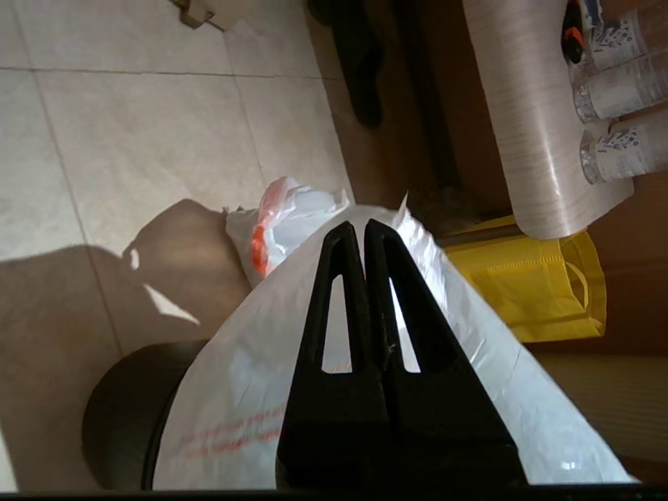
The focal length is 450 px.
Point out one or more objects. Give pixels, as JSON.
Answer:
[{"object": "full trash bag", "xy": [291, 222]}, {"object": "black bin", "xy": [127, 410]}]

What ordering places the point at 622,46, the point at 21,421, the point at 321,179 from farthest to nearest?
the point at 321,179 → the point at 622,46 → the point at 21,421

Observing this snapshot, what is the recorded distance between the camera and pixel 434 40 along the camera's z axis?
1043mm

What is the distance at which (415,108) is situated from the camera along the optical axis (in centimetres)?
110.4

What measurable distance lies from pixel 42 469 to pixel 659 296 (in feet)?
3.425

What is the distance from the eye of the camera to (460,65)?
1.022 metres

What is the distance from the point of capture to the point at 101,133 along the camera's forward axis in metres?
0.606

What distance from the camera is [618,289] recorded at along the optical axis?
924 mm

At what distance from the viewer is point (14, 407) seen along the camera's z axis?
491 mm

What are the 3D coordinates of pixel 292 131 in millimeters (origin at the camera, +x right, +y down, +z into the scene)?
(-79, -218, 828)

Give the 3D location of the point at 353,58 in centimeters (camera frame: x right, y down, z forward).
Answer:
(3.6, -38.8, 91.9)

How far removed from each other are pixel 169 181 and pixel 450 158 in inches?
27.30

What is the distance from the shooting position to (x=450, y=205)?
3.400 feet

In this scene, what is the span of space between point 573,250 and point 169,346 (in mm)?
700

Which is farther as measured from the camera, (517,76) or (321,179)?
(321,179)

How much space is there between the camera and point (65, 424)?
1.706ft

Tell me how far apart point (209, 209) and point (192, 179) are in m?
0.051
